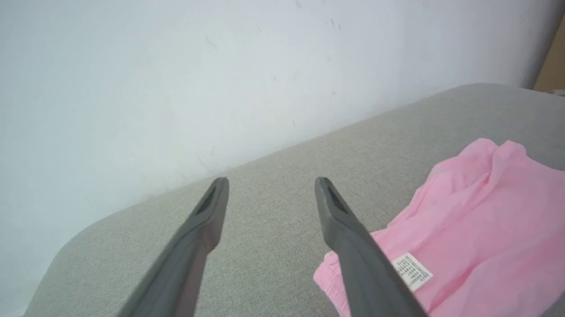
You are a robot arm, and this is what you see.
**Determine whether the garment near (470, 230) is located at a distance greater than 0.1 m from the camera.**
Yes.

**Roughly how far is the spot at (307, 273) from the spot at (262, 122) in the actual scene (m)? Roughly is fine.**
0.41 m.

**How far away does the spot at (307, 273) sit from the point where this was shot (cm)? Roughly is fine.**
23 cm.

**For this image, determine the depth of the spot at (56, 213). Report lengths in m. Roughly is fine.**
0.49 m.

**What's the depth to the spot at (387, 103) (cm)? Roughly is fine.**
67 cm.

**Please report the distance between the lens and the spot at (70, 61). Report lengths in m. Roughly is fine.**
0.37 m.

